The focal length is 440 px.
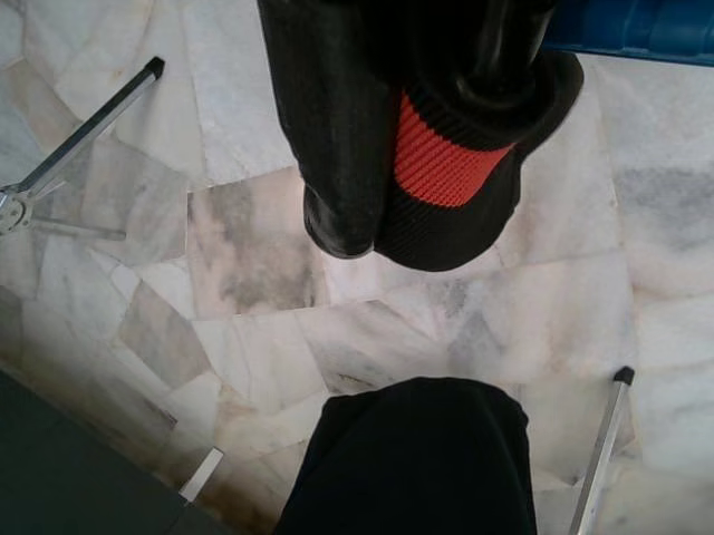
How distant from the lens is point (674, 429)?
0.85 m

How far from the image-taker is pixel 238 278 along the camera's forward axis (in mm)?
994

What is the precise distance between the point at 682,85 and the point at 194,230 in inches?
35.15

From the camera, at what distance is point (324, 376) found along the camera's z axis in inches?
41.58

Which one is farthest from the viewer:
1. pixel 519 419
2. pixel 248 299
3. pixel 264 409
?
pixel 264 409

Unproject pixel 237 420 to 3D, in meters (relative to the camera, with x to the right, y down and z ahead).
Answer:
(-0.332, 0.402, 1.228)

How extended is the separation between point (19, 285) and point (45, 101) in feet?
1.85

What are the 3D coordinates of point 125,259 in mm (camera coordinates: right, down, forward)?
(-554, -38, 1063)

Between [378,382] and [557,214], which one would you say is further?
[378,382]

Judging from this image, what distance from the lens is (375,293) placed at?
0.91m

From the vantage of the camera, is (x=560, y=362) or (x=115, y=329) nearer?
(x=560, y=362)

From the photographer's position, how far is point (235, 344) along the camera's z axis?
1.09m

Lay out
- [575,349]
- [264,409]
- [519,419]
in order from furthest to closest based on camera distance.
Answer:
1. [264,409]
2. [575,349]
3. [519,419]

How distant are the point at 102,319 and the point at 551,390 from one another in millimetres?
1120

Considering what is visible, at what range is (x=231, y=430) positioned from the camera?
49.52 inches

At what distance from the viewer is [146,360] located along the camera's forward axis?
3.997 ft

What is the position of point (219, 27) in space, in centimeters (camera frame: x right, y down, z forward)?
(-23.7, -42.6, 76.2)

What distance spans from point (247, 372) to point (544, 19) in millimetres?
1135

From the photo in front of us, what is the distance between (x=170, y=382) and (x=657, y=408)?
1.16m

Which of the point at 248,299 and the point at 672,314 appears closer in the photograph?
the point at 672,314

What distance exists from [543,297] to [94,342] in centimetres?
117.2

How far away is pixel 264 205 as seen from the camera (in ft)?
2.92

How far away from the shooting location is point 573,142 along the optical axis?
692 millimetres
